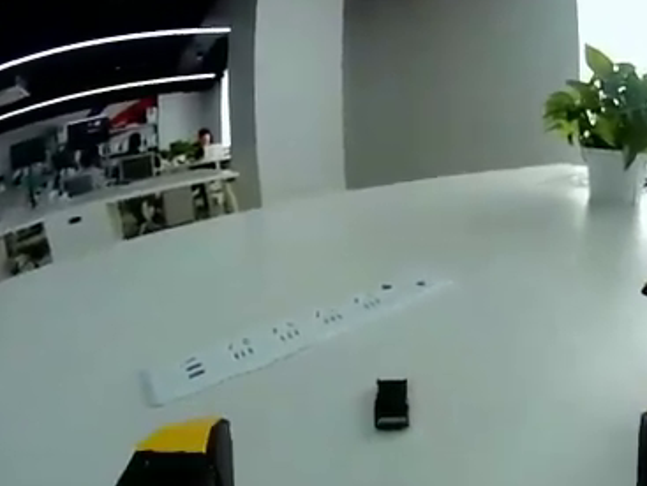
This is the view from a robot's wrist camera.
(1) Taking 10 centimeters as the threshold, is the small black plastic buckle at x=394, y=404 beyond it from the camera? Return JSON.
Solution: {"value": true}
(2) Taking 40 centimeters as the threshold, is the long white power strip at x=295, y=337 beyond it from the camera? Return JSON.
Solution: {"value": false}
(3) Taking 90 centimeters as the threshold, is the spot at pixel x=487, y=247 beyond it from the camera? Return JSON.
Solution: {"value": false}
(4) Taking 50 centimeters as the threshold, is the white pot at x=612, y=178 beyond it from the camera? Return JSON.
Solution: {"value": true}
